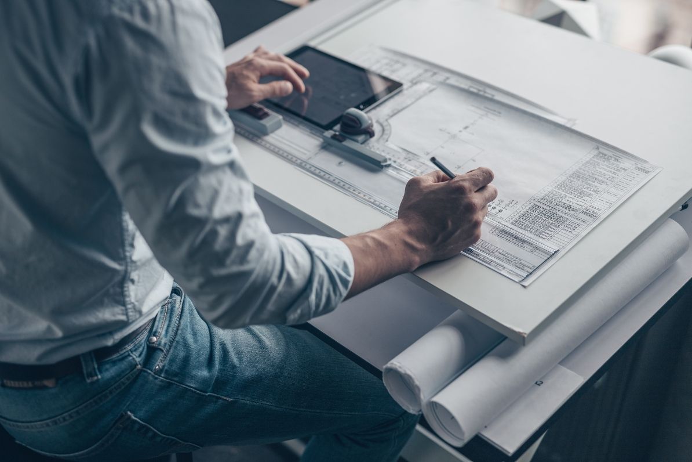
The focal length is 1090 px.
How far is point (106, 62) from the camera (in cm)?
120.7
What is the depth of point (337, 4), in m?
2.165
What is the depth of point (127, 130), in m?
1.222
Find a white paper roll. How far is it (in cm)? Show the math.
Pixel: (549, 344)
Endpoints: (435, 429), (687, 234)
Apparent size = √((687 − 435)² + (429 − 234)²) = 319 px
Actual size ≈ 43.5 cm
Distance from the camera = focal length × actual size ÷ apparent size = 1090 × 43.5 ÷ 319 = 148.6 cm
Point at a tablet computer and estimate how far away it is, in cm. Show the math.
Pixel: (334, 89)
Endpoints: (267, 100), (401, 85)
Apparent size = √((401 − 267)² + (100 − 85)²) = 135 px
Actual size ≈ 23.2 cm
Distance from the camera = focal length × actual size ÷ apparent size = 1090 × 23.2 ÷ 135 = 187.3 cm
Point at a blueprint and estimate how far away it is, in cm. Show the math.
Pixel: (467, 140)
Endpoints: (239, 129), (619, 202)
Apparent size = √((619 − 239)² + (202 − 129)²) = 387 px
Actual size ≈ 60.4 cm
Distance from the camera = focal length × actual size ÷ apparent size = 1090 × 60.4 ÷ 387 = 170.1 cm
